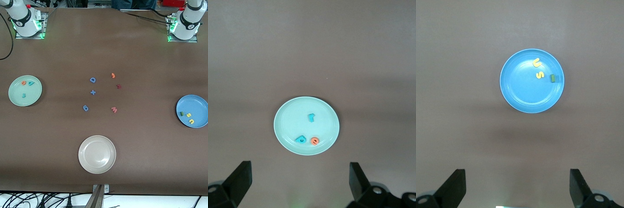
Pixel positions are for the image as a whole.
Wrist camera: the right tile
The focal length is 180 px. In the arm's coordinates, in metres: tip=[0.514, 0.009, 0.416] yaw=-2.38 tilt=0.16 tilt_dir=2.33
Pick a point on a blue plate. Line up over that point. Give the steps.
Blue plate: pixel (524, 91)
Spot straight below the gripper: (526, 92)
Gap right in the image: about -0.006 m
Gap up in the image: about 0.005 m
Image right, in the arm's axes = (cos(yaw), sin(yaw)) = (cos(-2.38), sin(-2.38)) = (-0.724, -0.690)
Image up, in the arm's axes = (-sin(yaw), cos(yaw)) = (0.690, -0.724)
Move = gap right * image right + gap up * image up = -0.006 * (-0.724, -0.690) + 0.005 * (0.690, -0.724) = (0.008, 0.001) m
Target = tip + move = (0.514, 0.009) + (0.008, 0.001) = (0.522, 0.010) m
Distance to move = sqrt(0.008^2 + 0.001^2) = 0.008 m
Lined up to begin with (within 0.02 m)? 0.008 < 0.02, so yes
